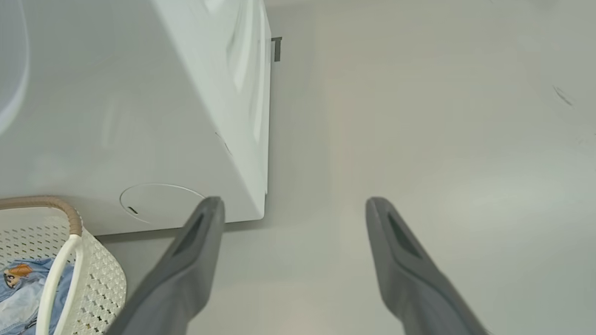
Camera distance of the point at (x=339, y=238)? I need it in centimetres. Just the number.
47.4
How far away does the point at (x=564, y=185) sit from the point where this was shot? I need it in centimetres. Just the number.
48.1
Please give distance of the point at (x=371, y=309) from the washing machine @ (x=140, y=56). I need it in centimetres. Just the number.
35.2
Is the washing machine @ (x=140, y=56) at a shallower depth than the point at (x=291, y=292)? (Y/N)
Y
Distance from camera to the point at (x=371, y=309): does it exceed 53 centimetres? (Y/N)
N
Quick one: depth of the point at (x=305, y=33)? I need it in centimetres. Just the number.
76.5
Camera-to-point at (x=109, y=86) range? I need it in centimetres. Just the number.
27.8
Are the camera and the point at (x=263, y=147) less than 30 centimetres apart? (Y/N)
N
